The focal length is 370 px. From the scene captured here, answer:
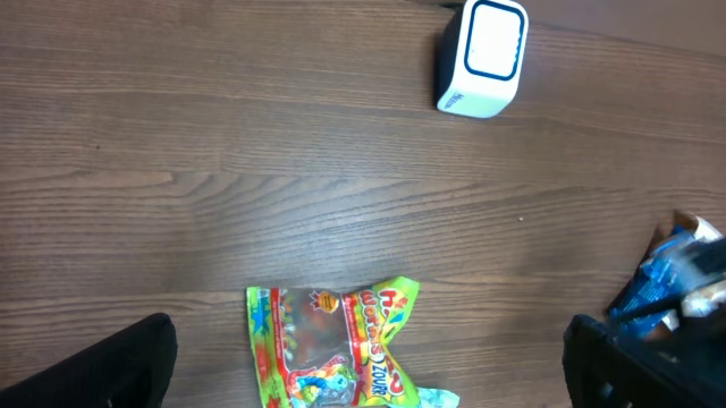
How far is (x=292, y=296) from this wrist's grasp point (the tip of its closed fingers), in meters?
0.299

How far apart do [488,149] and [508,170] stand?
0.136 feet

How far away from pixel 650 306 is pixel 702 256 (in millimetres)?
98

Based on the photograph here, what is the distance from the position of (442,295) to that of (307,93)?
291 millimetres

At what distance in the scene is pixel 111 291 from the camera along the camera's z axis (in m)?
0.349

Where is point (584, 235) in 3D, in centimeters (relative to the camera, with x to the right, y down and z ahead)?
(31.2, 4.3, 52.1)

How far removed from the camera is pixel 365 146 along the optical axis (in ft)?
1.473

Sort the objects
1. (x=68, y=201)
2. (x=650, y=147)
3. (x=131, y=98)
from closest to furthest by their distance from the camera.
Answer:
(x=68, y=201)
(x=131, y=98)
(x=650, y=147)

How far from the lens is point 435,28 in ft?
1.668

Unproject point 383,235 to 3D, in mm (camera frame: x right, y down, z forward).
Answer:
(22, 35, 436)

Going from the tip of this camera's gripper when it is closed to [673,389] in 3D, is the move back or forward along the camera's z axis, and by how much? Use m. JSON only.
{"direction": "back", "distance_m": 0.034}

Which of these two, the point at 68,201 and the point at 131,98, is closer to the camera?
the point at 68,201

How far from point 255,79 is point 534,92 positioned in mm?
394

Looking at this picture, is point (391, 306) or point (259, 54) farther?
point (259, 54)

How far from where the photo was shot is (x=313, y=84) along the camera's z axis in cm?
44.4

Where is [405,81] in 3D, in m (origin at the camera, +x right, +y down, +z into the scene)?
(0.052, -0.162, 0.481)

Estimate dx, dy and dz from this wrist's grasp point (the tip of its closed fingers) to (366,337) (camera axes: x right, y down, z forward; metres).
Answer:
(0.002, 0.098, 0.272)

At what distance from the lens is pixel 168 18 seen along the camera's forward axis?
410 millimetres

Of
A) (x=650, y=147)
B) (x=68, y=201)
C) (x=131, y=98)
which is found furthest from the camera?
(x=650, y=147)

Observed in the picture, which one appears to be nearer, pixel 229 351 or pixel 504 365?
pixel 229 351

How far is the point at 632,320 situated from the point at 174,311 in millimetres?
489

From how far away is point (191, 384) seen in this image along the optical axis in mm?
354

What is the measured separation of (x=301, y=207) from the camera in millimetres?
414

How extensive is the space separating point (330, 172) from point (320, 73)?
126 millimetres

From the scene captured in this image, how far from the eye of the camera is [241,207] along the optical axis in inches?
15.58

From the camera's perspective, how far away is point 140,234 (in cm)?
36.4

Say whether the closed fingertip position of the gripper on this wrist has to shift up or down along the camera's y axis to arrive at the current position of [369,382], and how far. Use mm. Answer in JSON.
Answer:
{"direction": "down", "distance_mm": 141}
